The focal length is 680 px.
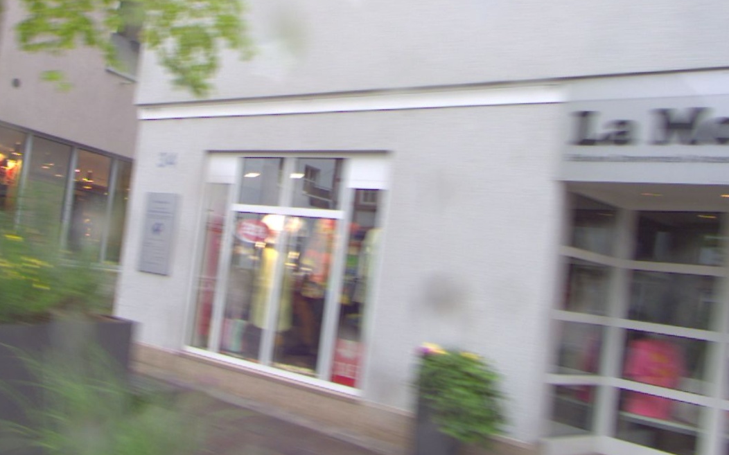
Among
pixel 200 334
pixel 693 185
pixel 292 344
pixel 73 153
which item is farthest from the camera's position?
pixel 73 153

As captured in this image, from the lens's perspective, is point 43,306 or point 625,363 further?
point 625,363

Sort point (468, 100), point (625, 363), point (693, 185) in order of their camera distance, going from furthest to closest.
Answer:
point (625, 363) → point (468, 100) → point (693, 185)

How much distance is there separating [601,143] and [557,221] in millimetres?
642

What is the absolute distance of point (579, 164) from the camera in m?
5.45

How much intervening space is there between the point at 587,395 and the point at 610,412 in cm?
69

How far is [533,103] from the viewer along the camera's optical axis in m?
5.70

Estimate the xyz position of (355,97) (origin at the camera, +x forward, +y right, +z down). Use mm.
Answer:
(6504, -108, -1164)

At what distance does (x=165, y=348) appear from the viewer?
7.40 meters

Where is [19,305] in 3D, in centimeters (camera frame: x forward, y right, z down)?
(322, -173, 38)

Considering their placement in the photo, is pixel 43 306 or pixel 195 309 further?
pixel 195 309

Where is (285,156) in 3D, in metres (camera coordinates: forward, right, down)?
(6.95, -0.82, -0.70)

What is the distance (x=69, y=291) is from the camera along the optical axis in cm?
357

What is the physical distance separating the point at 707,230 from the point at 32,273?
11341mm

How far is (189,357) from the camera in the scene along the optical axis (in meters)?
7.15

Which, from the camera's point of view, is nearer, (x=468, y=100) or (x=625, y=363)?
(x=468, y=100)

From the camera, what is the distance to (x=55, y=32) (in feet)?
11.6

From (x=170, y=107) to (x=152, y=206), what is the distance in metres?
1.13

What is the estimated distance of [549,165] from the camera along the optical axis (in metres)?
5.56

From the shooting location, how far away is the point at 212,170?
7.47m

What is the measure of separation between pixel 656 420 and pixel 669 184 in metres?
2.41

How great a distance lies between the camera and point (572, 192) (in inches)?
227

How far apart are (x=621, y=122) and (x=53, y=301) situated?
410 centimetres
